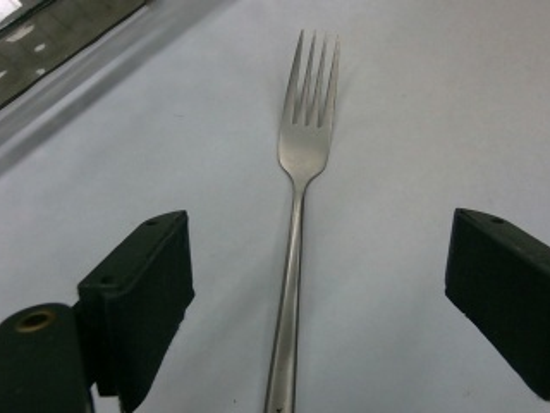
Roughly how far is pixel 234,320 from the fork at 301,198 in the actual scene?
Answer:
60 mm
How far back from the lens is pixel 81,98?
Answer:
175 mm
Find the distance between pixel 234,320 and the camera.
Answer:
155 mm
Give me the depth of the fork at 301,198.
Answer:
168 mm
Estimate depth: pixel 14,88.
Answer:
165 mm
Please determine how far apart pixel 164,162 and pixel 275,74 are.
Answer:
68 mm
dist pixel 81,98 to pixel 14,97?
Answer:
27 mm
